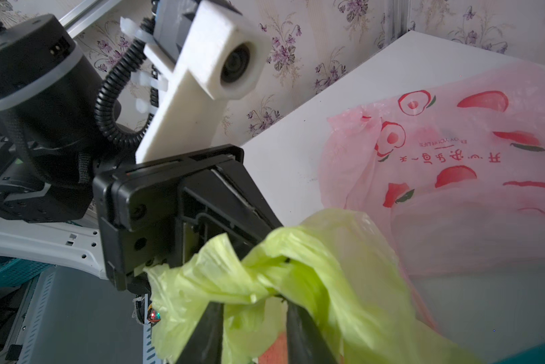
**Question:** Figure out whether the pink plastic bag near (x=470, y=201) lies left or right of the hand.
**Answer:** I'd say right.

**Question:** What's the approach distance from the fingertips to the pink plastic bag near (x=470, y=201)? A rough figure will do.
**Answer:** 21 cm more.

